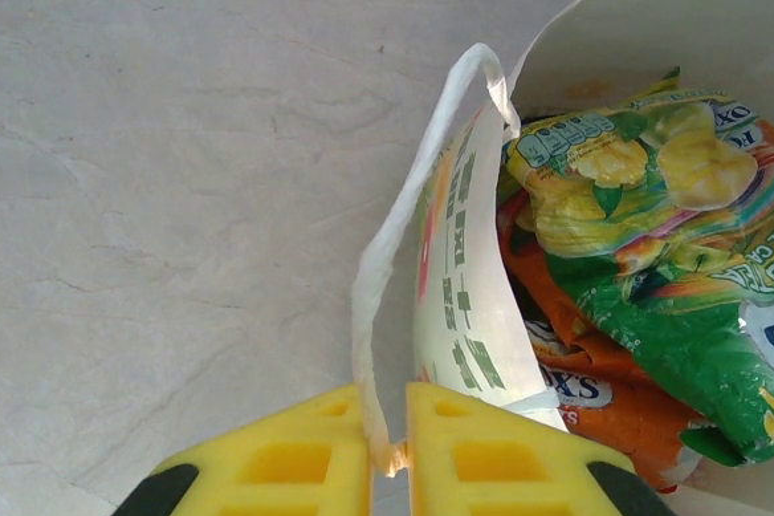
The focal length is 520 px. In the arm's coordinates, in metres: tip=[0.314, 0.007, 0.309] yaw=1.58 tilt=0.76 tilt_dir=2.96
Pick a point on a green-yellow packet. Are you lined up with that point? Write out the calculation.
Green-yellow packet: at (660, 226)
Where the gripper would land if lowered vertically: (316, 381)
Offset right in the picture ≈ 0.103 m
Offset up in the picture ≈ 0.053 m
Picture right, in the arm's axes = (cos(yaw), sin(yaw)) = (cos(1.58), sin(1.58)) = (-0.009, 1.000)
Picture up, in the arm's axes = (-sin(yaw), cos(yaw)) = (-1.000, -0.009)
Move = offset right × picture right + offset up × picture up = 0.103 × (-0.009, 1.000) + 0.053 × (-1.000, -0.009) = (-0.054, 0.103) m
Target = tip + move = (0.314, 0.007) + (-0.054, 0.103) = (0.260, 0.110) m
Distance to move = √((-0.054)² + 0.103²) = 0.116 m
Lined up (within 0.02 m)? 0.116 ≥ 0.02, so no
